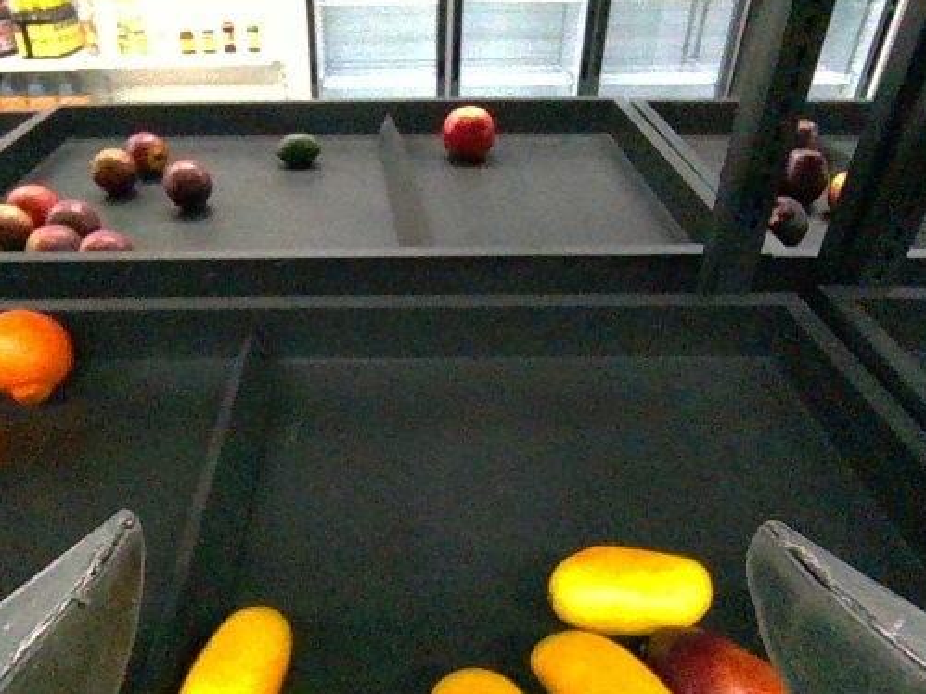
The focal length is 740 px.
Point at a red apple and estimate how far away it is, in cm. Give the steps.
Position in the image: (468, 128)
Endpoints: (442, 133), (496, 133)
Size in the image = 496 − 442 = 54 px
Physical size ≈ 10.1 cm
Distance = focal length × physical size ÷ size in the image = 740 × 10.1 ÷ 54 = 138.4 cm
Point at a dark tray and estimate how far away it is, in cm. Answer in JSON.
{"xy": [592, 231], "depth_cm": 112.1}
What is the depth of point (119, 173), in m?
1.299
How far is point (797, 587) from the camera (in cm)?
8.9
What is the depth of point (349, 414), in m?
0.788
